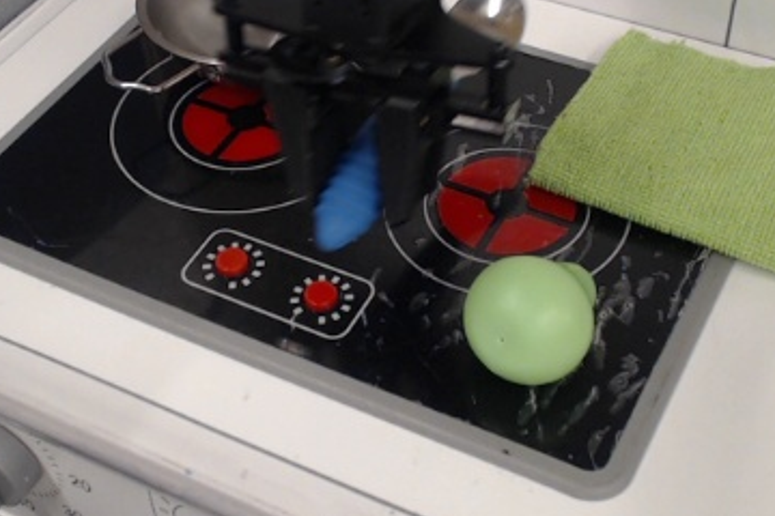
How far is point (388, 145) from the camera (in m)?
0.41
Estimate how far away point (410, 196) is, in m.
0.42
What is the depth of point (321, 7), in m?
0.39
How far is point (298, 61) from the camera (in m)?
0.41
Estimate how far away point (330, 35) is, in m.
0.40
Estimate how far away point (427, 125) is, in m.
0.40
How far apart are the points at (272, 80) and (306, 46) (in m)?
0.02
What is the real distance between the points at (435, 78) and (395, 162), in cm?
3.0
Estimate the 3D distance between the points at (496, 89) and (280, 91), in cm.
7.0
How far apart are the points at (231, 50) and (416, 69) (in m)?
0.07
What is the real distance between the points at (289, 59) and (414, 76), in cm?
4.3
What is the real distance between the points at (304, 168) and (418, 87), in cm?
5.2
